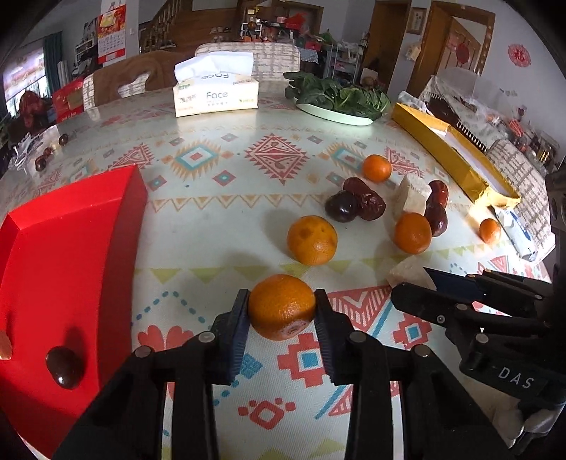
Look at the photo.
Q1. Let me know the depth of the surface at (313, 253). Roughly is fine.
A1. The surface at (313, 253) sits about 0.13 metres away.

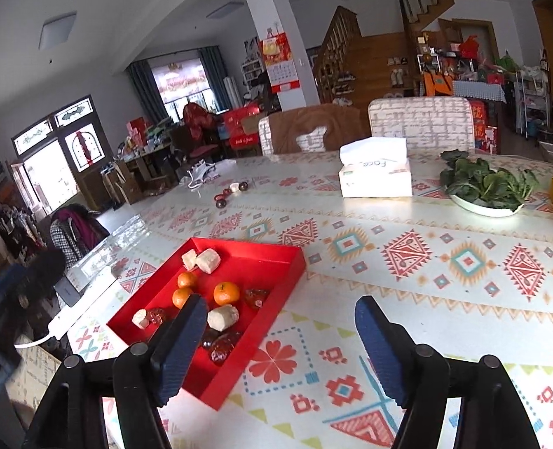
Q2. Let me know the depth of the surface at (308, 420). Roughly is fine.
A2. The surface at (308, 420) sits about 0.17 metres away.

